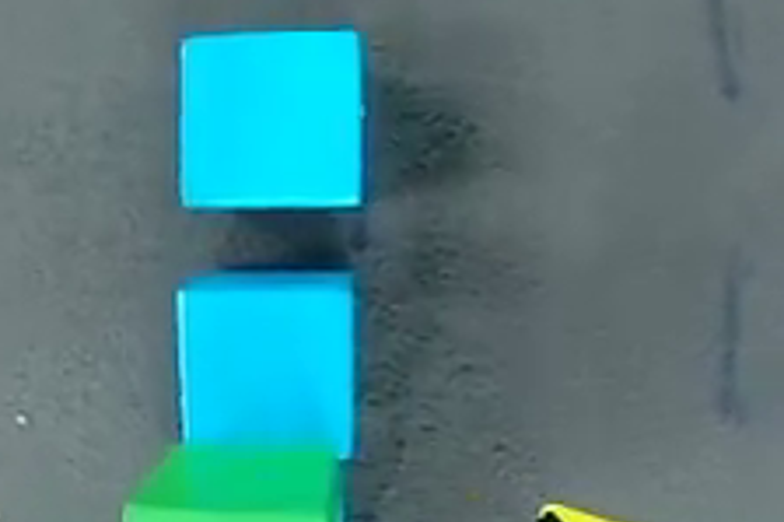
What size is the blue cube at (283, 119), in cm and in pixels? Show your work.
Real span ≈ 3.0 cm
Edge pixels: (183, 119), (362, 119)
Span in the image = 362 - 183 = 179 px
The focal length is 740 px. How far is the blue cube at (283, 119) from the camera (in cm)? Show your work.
Depth = focal length · real span / span in the image = 740 · 3.0 / 179 = 12.4 cm
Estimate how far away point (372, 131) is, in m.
0.149
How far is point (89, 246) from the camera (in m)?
0.157
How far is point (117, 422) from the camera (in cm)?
16.0
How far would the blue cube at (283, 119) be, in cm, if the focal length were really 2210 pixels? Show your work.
Depth = focal length · real span / span in the image = 2210 · 3.0 / 179 = 37.0 cm
